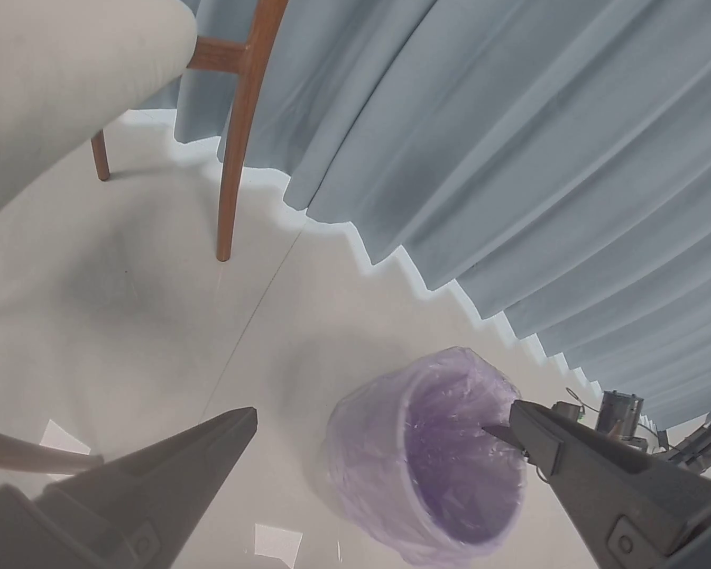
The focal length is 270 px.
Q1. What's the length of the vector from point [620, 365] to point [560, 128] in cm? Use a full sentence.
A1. The 3D distance between point [620, 365] and point [560, 128] comes to 107.5 cm.

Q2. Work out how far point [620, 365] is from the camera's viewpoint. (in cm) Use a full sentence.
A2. Relative to the camera, point [620, 365] sits at a depth of 82.8 cm.

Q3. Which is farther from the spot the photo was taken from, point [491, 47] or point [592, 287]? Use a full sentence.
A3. Of the two, point [491, 47] and point [592, 287], the farther is point [592, 287].

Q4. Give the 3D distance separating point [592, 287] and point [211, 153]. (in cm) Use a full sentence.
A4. A straight line from point [592, 287] to point [211, 153] would be 108.6 cm long.

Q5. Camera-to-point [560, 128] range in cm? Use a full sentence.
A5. Looking through the camera, point [560, 128] is about 38.6 cm away.

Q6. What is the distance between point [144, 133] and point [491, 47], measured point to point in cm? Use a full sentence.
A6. Between point [144, 133] and point [491, 47], the distance is 80.4 cm.

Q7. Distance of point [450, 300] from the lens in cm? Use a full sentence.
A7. Point [450, 300] lies at roughly 80.3 cm from the camera.

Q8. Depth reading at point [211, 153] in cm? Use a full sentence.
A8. From the lens, point [211, 153] is about 62.1 cm away.

